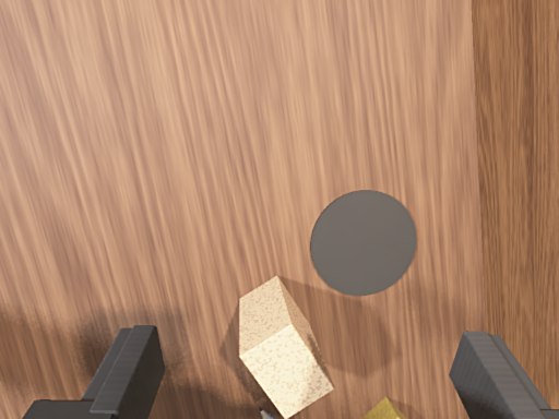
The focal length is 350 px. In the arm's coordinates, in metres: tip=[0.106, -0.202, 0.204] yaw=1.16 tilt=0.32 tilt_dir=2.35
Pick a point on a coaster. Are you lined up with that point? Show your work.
Coaster: at (363, 242)
Going straight down, the gripper lands at: (265, 226)
Gap right in the picture ~ 0.092 m
Gap up in the picture ~ -0.016 m
Picture right, in the arm's axes = (cos(yaw), sin(yaw)) = (cos(1.16), sin(1.16)) = (0.399, 0.917)
Picture up, in the arm's axes = (-sin(yaw), cos(yaw)) = (-0.917, 0.399)
Move = gap right * picture right + gap up * picture up = 0.092 * (0.399, 0.917) + (-0.016) * (-0.917, 0.399) = (0.051, 0.078) m
Target = tip + move = (0.106, -0.202) + (0.051, 0.078) = (0.157, -0.124) m
Distance to move = sqrt(0.051**2 + 0.078**2) = 0.093 m
Lined up (within 0.02 m)? 0.093 >= 0.02, so no
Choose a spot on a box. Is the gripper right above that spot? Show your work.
Box: at (281, 348)
Going straight down, the gripper lands at: (265, 226)
Gap right in the picture ~ 0.004 m
Gap up in the picture ~ -0.065 m
Picture right, in the arm's axes = (cos(yaw), sin(yaw)) = (cos(1.16), sin(1.16)) = (0.399, 0.917)
Picture up, in the arm's axes = (-sin(yaw), cos(yaw)) = (-0.917, 0.399)
Move = gap right * picture right + gap up * picture up = 0.004 * (0.399, 0.917) + (-0.065) * (-0.917, 0.399) = (0.061, -0.022) m
Target = tip + move = (0.106, -0.202) + (0.061, -0.022) = (0.167, -0.224) m
Distance to move = sqrt(0.061**2 + (-0.022)**2) = 0.065 m
Lined up (within 0.02 m)? 0.065 >= 0.02, so no
